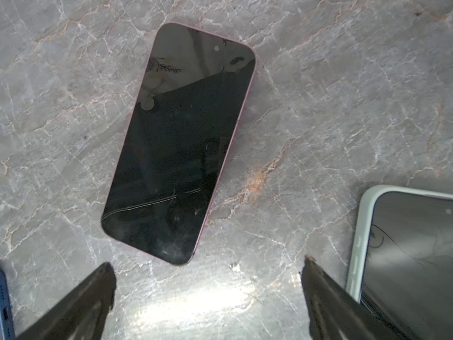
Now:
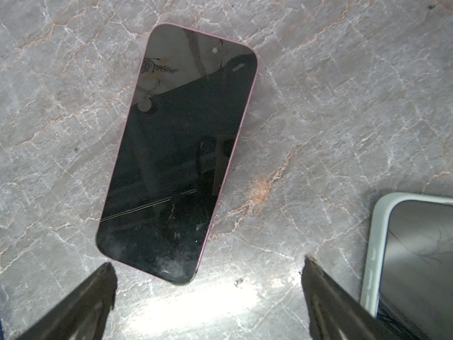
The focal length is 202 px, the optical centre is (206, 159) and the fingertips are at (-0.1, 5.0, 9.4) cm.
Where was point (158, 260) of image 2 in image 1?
[158, 242]
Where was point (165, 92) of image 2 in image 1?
[168, 91]
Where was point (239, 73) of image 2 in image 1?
[238, 74]
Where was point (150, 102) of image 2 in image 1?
[153, 101]
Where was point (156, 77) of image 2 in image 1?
[160, 76]
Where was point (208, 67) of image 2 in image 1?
[210, 65]
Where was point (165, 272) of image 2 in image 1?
[164, 253]
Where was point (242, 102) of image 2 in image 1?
[241, 100]
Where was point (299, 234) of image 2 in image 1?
[290, 222]
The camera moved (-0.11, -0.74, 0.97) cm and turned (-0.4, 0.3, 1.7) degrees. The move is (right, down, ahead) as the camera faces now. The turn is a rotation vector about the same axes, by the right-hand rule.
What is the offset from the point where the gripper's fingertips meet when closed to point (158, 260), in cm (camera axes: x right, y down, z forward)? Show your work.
In image 1: (158, 242)
Lens distortion: small
Without the rotation = (158, 242) rotated by (0.4, -0.3, -1.7) degrees = (159, 242)
Disparity in y = 242 - 260 = -18 px
Pixels from centre = 242 - 159 = 83 px
Depth = (focal length * move down - pixels from centre * move ahead) / disparity = (202 * (-0.74) - 83 * 0.97) / (-18) = (-149.48 - 80.51) / (-18) = -229.99 / (-18) = 12.8 cm
Right of the camera ≈ -3.1 cm
Down from the camera ≈ 6.0 cm
Offset = (right, down, depth) - fingertips = (-3.1, 6.0, 12.8) - (-0.1, 5.0, 9.4) = (-3.0, 1.0, 3.4) cm
Between the fingers? no
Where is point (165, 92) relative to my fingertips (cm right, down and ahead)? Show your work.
In image 1: (168, 91)
Lens distortion: small
Without the rotation = (168, 91) rotated by (0.4, -0.3, -1.7) degrees = (165, 91)
Disparity in y = 91 - 92 = -1 px, too small to triangulate
Depth by eye ≈ 12.6 cm
Right of the camera ≈ -2.6 cm
Down from the camera ≈ -3.9 cm
Offset = (right, down, depth) - fingertips = (-2.6, -3.9, 12.6) - (-0.1, 5.0, 9.4) = (-2.5, -8.9, 3.2) cm
Between the fingers? no
